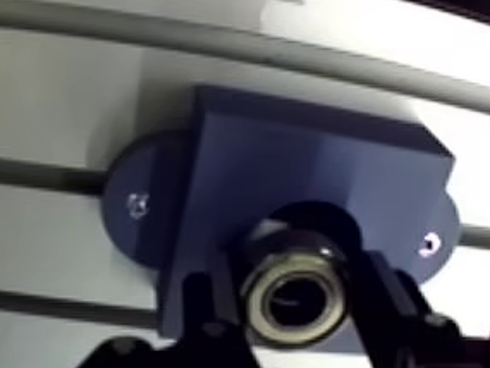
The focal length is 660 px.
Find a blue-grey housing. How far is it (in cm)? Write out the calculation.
Location: (315, 165)
Edge pixels: (105, 230), (449, 154)
Apparent size = sqrt((449 - 105)**2 + (230 - 154)**2) = 352 px
Physical size ~ 10.4 cm
Distance from the camera = focal length * physical size / apparent size = 660 * 10.4 / 352 = 19.5 cm
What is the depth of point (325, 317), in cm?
17.5
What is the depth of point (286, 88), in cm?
19.2
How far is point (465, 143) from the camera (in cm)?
20.4
